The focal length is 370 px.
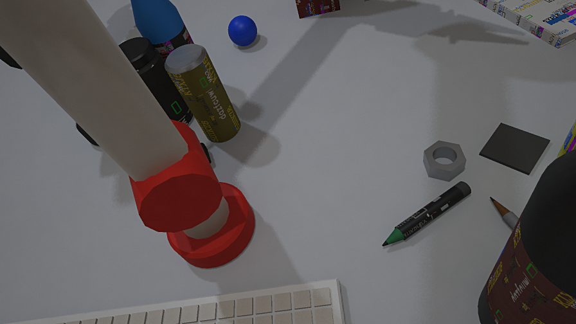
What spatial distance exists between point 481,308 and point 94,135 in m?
0.339

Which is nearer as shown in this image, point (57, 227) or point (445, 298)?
point (445, 298)

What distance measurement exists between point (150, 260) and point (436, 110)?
398mm

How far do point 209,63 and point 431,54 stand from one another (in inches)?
12.48

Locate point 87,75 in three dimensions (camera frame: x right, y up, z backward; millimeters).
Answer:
(-126, 54, -234)

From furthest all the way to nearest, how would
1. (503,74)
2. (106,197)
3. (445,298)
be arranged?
(106,197) → (503,74) → (445,298)

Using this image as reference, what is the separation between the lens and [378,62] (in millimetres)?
558

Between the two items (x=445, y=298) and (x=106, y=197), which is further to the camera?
(x=106, y=197)

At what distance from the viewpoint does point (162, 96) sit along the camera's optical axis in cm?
51.2

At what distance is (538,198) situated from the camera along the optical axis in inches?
7.42

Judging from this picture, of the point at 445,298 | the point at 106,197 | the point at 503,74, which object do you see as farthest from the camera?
the point at 106,197

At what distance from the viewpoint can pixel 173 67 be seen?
0.433 meters

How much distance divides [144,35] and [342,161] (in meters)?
0.315

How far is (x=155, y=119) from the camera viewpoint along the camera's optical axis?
28.8cm

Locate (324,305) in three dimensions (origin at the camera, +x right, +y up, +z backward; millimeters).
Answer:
(34, -134, -349)

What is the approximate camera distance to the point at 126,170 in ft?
1.008

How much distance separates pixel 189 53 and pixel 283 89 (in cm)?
17.0

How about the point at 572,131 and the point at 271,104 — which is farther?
the point at 271,104

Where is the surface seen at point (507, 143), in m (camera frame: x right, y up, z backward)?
(0.247, 0.021, -0.420)

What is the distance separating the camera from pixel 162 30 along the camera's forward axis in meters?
0.497

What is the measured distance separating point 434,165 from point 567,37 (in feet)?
0.905

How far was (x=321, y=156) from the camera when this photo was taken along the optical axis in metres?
0.475

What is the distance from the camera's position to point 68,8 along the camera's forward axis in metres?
0.213
